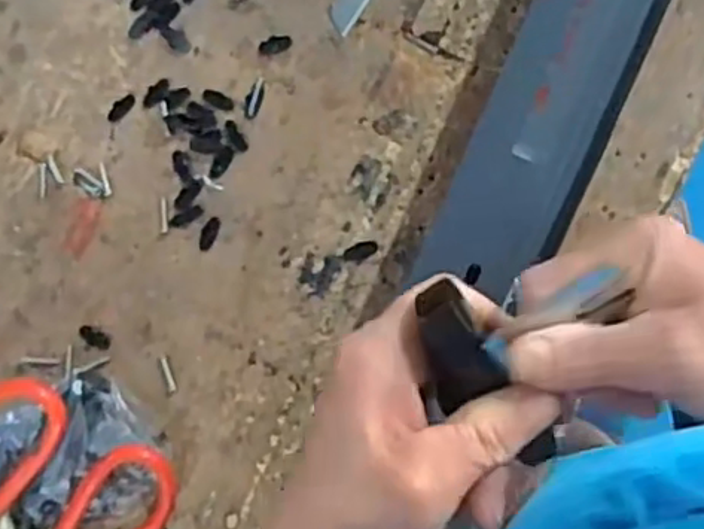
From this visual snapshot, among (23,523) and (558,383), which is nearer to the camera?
(558,383)

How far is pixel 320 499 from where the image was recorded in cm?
30.2

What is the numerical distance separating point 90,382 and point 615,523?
1.079ft

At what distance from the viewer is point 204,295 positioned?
55.2 centimetres

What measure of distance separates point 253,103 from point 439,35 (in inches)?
5.06

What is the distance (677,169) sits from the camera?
48.6 cm

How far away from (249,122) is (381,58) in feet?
0.314

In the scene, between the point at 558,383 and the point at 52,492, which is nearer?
the point at 558,383

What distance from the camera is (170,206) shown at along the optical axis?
1.811ft

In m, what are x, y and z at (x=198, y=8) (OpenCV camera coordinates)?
(-0.100, -0.169, 0.548)

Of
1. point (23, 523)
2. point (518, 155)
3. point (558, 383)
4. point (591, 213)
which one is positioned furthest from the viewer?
point (23, 523)

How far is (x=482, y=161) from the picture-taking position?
1.456 feet

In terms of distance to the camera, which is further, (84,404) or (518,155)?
(84,404)

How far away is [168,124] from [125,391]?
17.3 cm

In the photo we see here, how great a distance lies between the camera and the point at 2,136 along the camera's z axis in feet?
1.902

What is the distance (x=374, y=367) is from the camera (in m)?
0.311

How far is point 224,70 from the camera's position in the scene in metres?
0.546

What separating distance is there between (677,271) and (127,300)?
0.379 meters

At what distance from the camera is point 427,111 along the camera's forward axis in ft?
1.709

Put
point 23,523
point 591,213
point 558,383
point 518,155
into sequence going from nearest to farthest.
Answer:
point 558,383
point 518,155
point 591,213
point 23,523

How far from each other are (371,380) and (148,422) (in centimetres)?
28.8

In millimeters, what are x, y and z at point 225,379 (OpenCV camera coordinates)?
(-79, 72, 549)

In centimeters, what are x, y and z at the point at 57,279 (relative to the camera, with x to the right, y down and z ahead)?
(-19.1, 0.8, 57.0)
